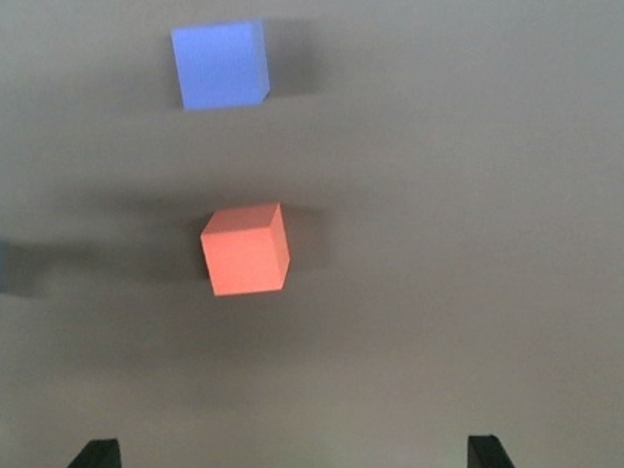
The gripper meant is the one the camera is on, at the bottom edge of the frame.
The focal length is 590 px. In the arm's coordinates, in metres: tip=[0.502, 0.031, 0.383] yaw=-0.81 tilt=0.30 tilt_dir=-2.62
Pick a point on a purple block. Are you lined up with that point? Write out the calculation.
Purple block: pixel (220, 65)
Where the gripper would land: (348, 127)
Error right in the image ≈ -0.093 m
Error up in the image ≈ 0.062 m
Image right, in the arm's axes = (cos(yaw), sin(yaw)) = (cos(-0.81), sin(-0.81)) = (0.689, -0.724)
Image up, in the arm's axes = (-sin(yaw), cos(yaw)) = (0.724, 0.689)
Move = error right · image right + error up · image up = -0.093 · (0.689, -0.724) + 0.062 · (0.724, 0.689) = (-0.019, 0.110) m
New position = tip + move = (0.502, 0.031) + (-0.019, 0.110) = (0.483, 0.141) m
Distance to move = √((-0.019)² + 0.110²) = 0.112 m
Lined up (within 0.02 m)? 0.112 ≥ 0.02, so no
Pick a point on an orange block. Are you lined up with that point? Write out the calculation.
Orange block: pixel (247, 250)
Where the gripper would land: (348, 127)
Error right in the image ≈ -0.084 m
Error up in the image ≈ -0.093 m
Image right, in the arm's axes = (cos(yaw), sin(yaw)) = (cos(-0.81), sin(-0.81)) = (0.689, -0.724)
Image up, in the arm's axes = (-sin(yaw), cos(yaw)) = (0.724, 0.689)
Move = error right · image right + error up · image up = -0.084 · (0.689, -0.724) + (-0.093) · (0.724, 0.689) = (-0.125, -0.003) m
New position = tip + move = (0.502, 0.031) + (-0.125, -0.003) = (0.377, 0.028) m
Distance to move = √((-0.125)² + (-0.003)²) = 0.125 m
Lined up (within 0.02 m)? 0.125 ≥ 0.02, so no
